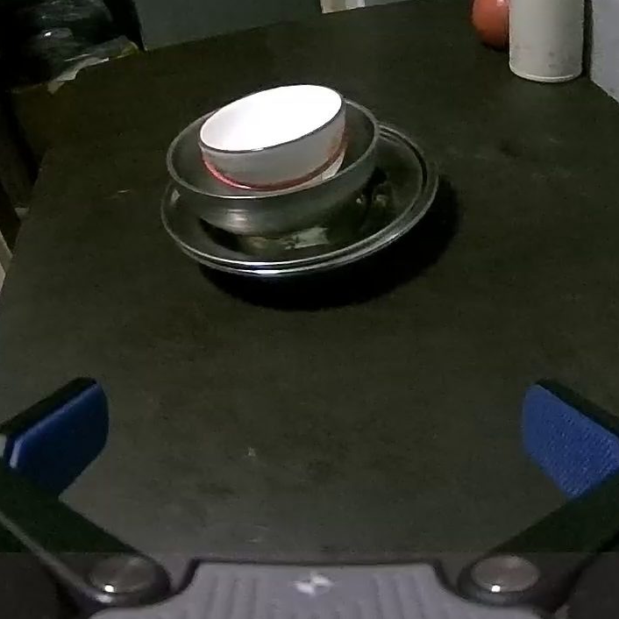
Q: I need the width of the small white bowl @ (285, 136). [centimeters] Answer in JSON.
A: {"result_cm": 8.2}
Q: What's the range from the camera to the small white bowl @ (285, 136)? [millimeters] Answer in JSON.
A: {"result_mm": 355}
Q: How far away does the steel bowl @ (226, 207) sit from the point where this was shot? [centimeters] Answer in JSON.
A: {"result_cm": 35.3}
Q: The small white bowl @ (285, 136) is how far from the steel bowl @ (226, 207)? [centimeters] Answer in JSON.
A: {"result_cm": 5.1}
